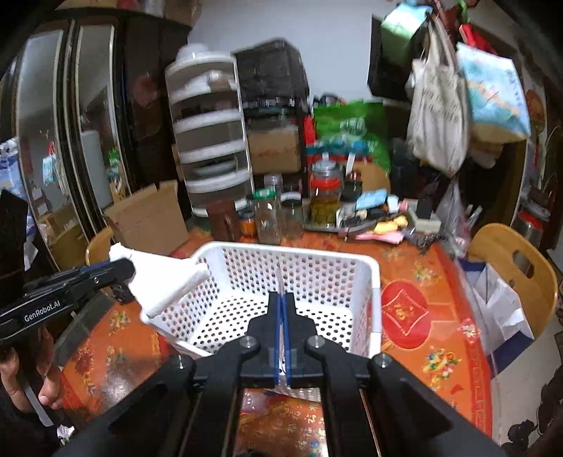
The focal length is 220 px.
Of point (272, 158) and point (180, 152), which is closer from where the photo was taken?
point (180, 152)

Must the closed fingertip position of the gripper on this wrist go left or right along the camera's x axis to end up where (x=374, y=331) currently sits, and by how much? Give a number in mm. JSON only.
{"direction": "right", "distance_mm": 100}

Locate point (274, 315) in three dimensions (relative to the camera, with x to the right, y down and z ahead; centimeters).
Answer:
(-0.3, 3.6, 10.0)

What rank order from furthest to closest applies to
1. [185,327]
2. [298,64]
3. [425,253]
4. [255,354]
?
1. [298,64]
2. [425,253]
3. [185,327]
4. [255,354]

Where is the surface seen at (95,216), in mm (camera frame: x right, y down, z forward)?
(-782, -104, 662)

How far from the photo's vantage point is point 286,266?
37.0 centimetres

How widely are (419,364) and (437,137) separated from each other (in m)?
0.68

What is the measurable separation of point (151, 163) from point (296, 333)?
3.863ft

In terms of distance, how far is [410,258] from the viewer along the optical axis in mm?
473

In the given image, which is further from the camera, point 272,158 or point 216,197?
point 272,158

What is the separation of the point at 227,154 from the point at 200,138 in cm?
10.0

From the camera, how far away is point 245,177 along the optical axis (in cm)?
66.3

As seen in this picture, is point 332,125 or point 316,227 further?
point 332,125

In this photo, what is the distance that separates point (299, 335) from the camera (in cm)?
8.7

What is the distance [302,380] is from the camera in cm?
6.5

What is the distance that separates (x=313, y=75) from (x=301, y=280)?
1.24 metres

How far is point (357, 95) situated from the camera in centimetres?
100.2

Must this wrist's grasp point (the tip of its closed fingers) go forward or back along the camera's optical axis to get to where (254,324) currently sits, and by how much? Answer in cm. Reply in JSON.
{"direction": "back", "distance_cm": 3.4}

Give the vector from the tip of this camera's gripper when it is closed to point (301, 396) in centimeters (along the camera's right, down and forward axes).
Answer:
(2.8, 16.9, 10.2)

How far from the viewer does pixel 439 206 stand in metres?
0.66

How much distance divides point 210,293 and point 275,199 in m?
0.28

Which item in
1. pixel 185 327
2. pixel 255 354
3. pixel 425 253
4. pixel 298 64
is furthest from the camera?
pixel 298 64

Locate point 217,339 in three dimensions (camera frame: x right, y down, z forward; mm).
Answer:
(-108, 173, 338)

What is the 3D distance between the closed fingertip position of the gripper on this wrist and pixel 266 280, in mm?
273

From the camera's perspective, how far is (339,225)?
601 millimetres

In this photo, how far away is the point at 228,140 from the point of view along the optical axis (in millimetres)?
575

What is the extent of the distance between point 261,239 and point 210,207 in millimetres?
172
